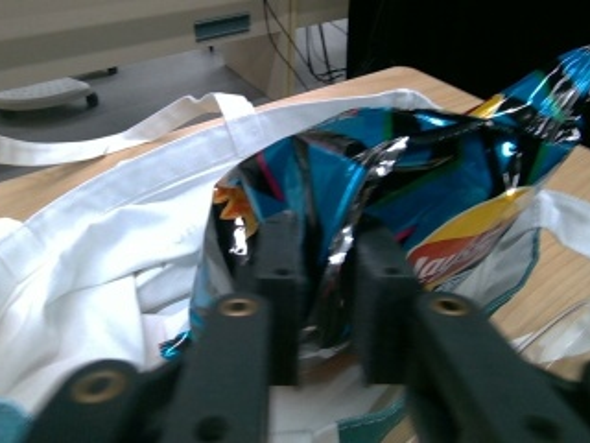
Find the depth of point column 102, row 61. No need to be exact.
124 cm
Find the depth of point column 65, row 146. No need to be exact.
38 cm
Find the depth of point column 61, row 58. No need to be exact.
117 cm
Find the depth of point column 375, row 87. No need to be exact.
54 cm
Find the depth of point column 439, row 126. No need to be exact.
11 cm
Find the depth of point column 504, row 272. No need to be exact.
18 cm
